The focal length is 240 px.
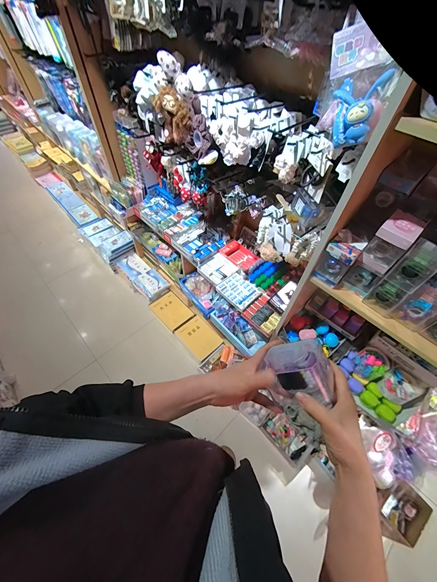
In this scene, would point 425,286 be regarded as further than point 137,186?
No

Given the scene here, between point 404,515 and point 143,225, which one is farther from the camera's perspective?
point 143,225

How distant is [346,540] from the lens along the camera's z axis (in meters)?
0.276

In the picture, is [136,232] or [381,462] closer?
[381,462]

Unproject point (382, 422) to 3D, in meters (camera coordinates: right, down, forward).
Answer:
(0.515, 0.414, 0.745)

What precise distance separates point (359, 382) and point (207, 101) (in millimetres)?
983

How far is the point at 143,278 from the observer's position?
5.648 ft

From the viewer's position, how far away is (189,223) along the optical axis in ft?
4.092

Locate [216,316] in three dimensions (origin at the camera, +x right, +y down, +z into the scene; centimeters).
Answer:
(-0.9, 13.0, 118.5)

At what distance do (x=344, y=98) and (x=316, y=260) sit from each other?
0.309 m

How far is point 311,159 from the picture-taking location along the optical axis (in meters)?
0.583

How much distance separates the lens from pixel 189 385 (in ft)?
1.187

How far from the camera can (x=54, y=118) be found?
1.642 m

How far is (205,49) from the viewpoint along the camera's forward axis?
707 mm

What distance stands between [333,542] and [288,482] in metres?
1.100

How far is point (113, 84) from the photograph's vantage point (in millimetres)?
943

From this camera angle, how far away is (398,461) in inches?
42.87

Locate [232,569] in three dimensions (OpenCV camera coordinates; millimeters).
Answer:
(10, 195, 165)

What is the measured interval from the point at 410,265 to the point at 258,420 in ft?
3.678

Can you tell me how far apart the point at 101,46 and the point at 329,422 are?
1.439 meters

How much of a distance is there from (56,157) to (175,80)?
193.9cm

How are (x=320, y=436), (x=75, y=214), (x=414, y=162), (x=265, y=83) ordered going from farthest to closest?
(x=75, y=214)
(x=265, y=83)
(x=414, y=162)
(x=320, y=436)

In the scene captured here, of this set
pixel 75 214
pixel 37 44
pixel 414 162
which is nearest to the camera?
pixel 414 162
